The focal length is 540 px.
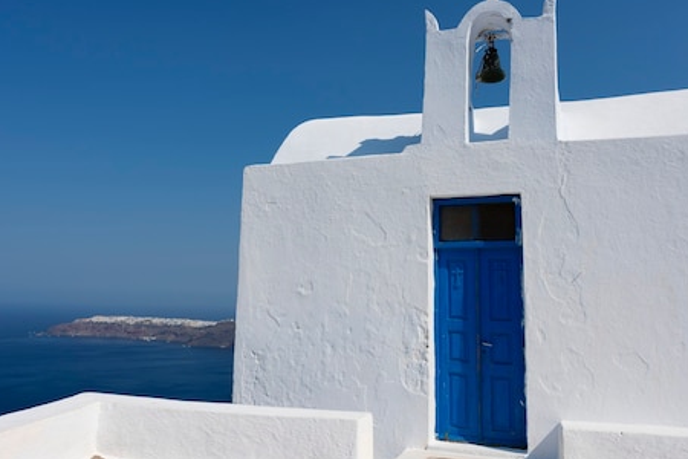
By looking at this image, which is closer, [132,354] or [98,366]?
[98,366]

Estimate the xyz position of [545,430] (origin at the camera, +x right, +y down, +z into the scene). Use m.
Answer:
(1.68, 1.67, 4.40)

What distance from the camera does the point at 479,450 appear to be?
4.62 meters

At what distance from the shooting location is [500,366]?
15.7ft

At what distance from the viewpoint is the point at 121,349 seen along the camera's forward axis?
211 ft

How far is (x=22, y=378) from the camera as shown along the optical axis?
4358 centimetres

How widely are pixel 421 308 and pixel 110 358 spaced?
56.2 m

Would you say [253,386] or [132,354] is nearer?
[253,386]

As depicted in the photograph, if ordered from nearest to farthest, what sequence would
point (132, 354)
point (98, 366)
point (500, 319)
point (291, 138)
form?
point (500, 319)
point (291, 138)
point (98, 366)
point (132, 354)

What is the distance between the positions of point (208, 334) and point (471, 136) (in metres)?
62.0

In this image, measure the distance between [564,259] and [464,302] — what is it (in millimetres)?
976

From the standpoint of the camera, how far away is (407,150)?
511cm

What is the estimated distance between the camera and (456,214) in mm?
5201

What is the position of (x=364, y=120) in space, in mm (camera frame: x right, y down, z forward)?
(280, -1431, 6990)

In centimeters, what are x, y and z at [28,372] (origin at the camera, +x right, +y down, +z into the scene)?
(-2680, 1216, 4700)

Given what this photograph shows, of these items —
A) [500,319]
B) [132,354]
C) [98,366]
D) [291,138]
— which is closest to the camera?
[500,319]

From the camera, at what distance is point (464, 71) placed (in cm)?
509

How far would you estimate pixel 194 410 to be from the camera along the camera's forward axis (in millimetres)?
3970

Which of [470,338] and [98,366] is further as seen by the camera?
[98,366]

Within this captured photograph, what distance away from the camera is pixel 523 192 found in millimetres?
4677

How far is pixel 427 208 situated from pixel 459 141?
0.69 metres

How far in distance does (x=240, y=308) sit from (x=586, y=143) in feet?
12.2

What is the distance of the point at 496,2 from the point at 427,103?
1161 mm
